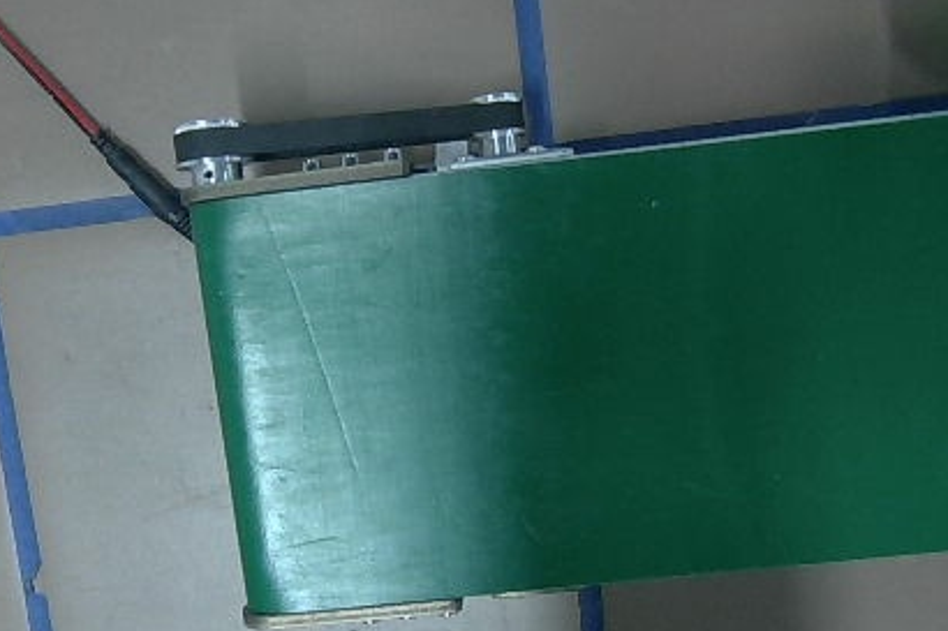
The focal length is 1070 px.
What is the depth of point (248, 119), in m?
0.43
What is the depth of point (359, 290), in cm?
37.0
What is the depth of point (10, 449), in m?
0.46
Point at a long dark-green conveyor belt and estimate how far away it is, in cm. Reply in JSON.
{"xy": [861, 340], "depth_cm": 36.5}
